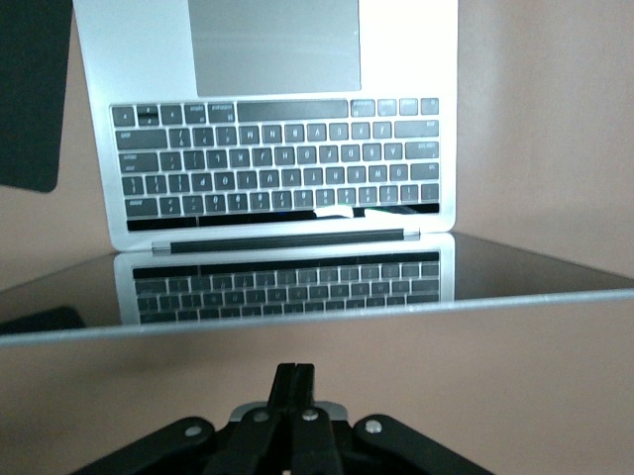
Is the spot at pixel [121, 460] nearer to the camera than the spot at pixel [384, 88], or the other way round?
The spot at pixel [121, 460]
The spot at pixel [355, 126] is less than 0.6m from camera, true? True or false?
True
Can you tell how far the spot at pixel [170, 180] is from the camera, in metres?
0.320m
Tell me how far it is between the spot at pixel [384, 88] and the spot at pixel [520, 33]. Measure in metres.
0.131m
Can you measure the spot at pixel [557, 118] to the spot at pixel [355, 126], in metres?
0.189m
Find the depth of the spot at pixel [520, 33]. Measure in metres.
0.331m
